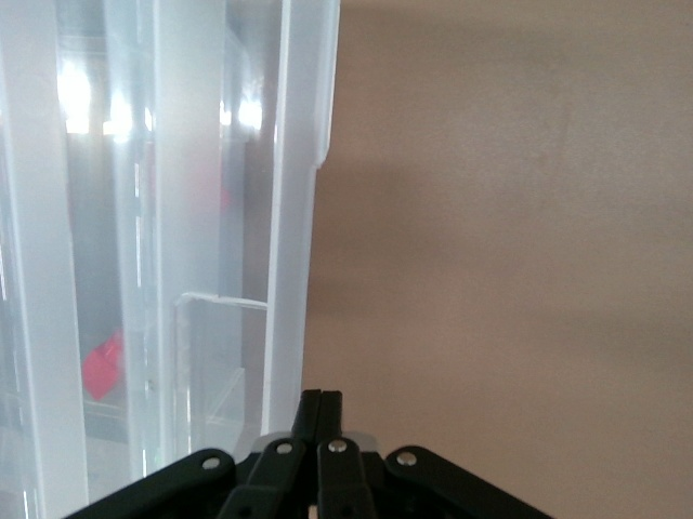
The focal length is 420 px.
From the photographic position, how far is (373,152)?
12.04 inches

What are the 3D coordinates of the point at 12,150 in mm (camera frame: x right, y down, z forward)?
(-188, -62, 232)

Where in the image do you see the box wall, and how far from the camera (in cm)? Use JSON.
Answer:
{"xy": [292, 216], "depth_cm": 22.1}

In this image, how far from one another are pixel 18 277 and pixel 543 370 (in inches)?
14.12

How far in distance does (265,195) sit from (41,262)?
0.146 metres

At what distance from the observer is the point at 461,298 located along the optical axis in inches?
12.60

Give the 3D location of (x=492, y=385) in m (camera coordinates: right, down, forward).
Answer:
(0.113, 0.099, 0.332)

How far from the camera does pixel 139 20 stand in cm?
25.0

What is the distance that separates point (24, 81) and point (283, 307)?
0.194m

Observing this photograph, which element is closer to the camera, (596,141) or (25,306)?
(25,306)

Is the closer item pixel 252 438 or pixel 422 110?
pixel 422 110

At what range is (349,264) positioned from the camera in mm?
327

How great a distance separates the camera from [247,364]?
336 mm

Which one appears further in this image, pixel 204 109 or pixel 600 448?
pixel 600 448

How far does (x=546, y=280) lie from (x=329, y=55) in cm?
21.8

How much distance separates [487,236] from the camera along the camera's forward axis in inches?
12.10

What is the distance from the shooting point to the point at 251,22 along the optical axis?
0.942 ft

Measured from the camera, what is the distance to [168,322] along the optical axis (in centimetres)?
27.4
